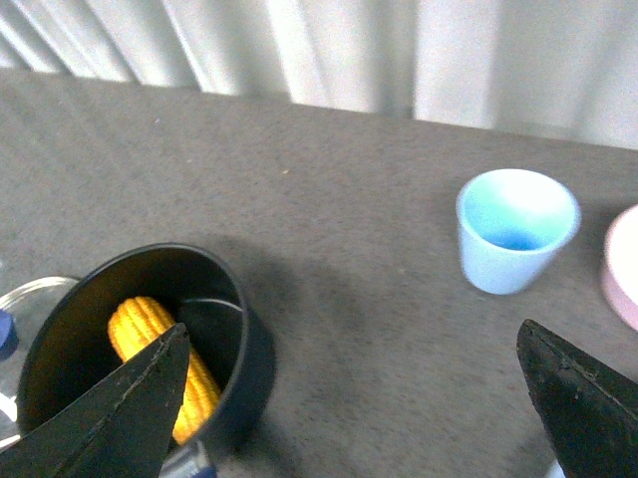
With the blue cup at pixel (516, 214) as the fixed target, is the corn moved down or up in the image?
Up.
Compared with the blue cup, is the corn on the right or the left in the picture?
Left.
